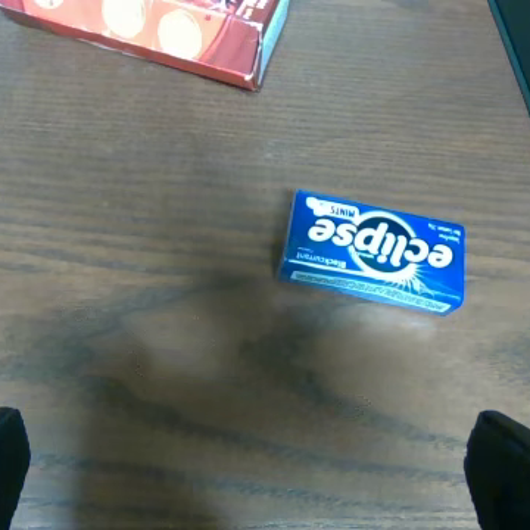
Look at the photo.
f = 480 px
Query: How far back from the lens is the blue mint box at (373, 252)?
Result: It's about 198 millimetres away.
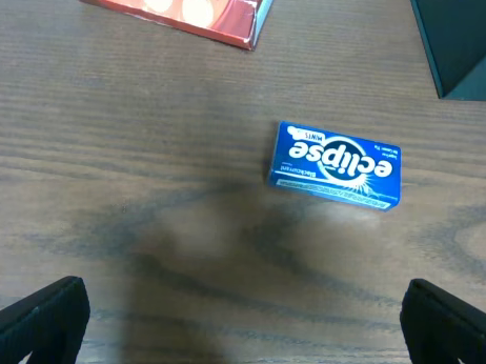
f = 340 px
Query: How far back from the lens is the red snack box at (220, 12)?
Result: It's about 227 millimetres away.
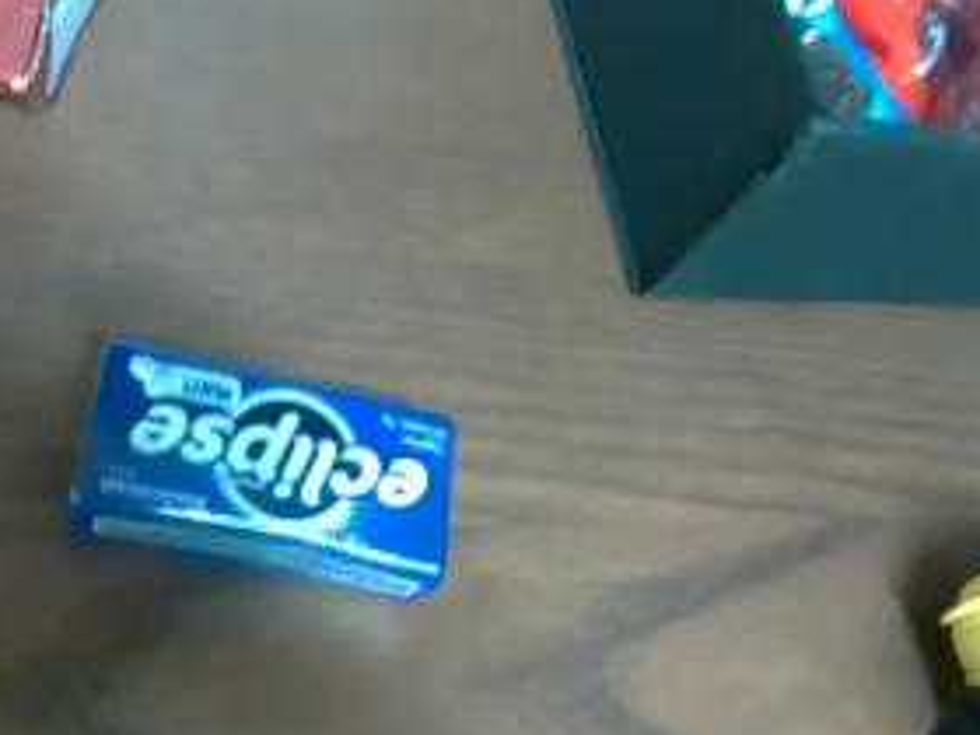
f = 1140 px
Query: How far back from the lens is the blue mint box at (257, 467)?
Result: It's about 228 millimetres away.
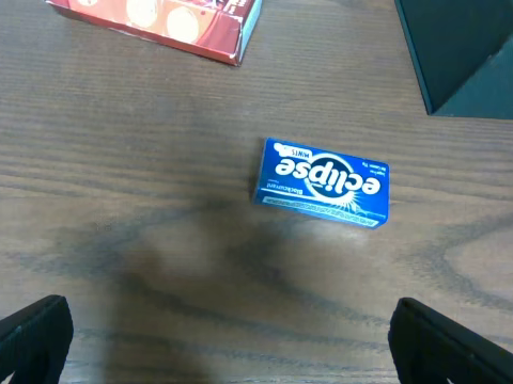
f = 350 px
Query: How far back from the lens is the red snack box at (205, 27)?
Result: It's about 227 millimetres away.
